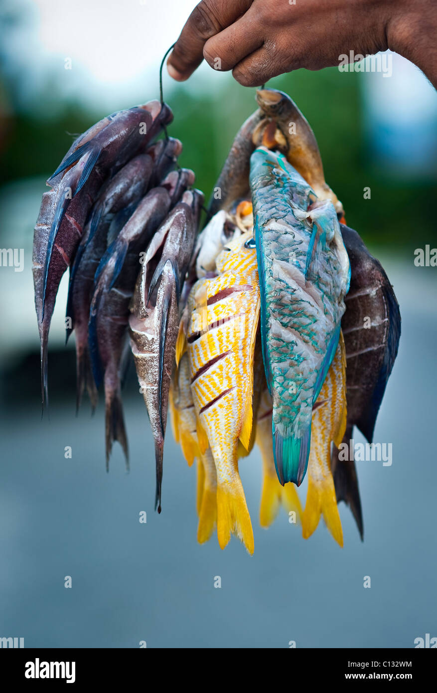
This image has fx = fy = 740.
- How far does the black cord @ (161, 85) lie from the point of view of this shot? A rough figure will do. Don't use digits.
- Nineteen inches.
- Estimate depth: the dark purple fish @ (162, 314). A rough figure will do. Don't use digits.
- Sixteen inches.
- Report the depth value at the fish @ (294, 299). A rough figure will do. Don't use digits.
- Sixteen inches.
